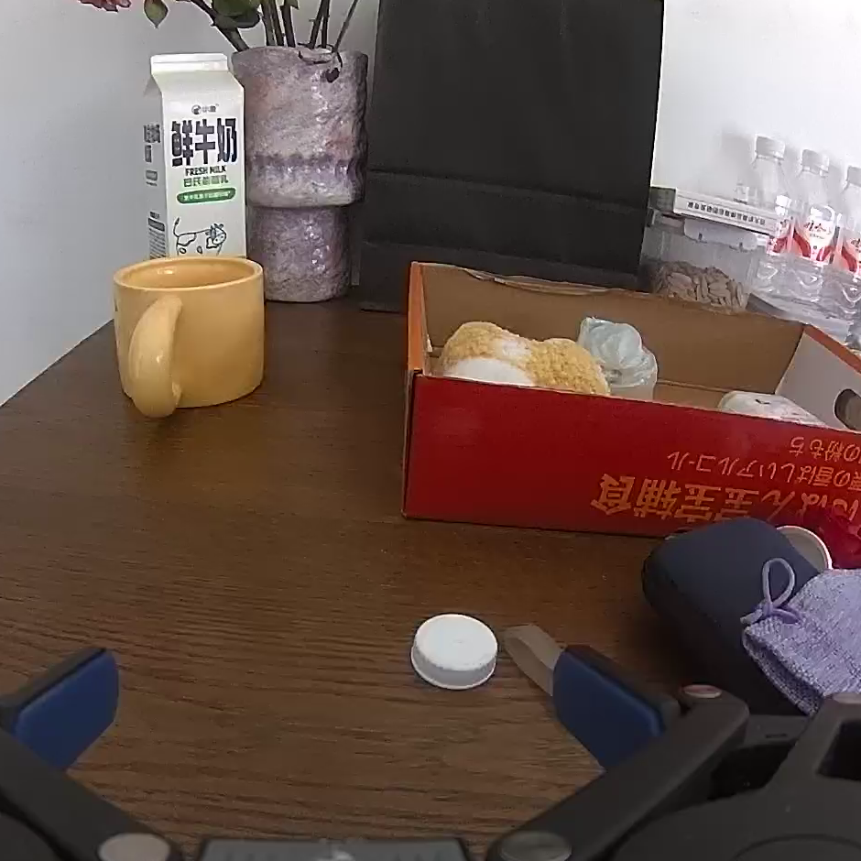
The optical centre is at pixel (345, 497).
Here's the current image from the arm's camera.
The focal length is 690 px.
<question>In millimeters, what is the displacement from the camera's optical center to the yellow plush toy? Use the axes x right, y down, z forward.</question>
<answer>(99, -71, 361)</answer>
<question>Report x, y, z in millimeters for the yellow mug, relative to the camera, with axes x right, y down, z forward.</question>
<answer>(-89, -81, 387)</answer>
